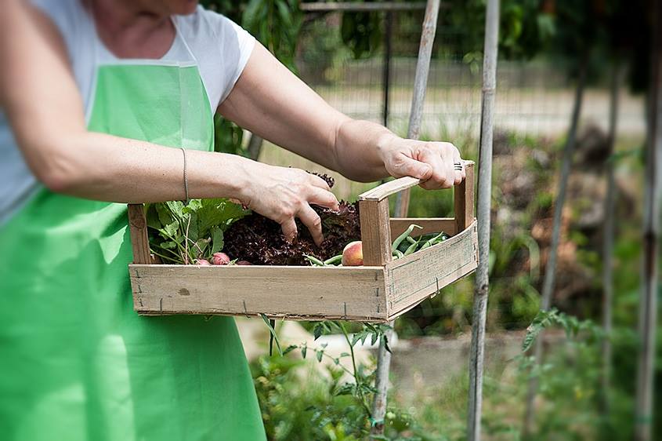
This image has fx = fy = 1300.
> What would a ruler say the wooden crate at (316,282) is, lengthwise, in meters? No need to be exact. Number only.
0.5
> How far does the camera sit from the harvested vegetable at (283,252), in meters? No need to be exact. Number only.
1.9
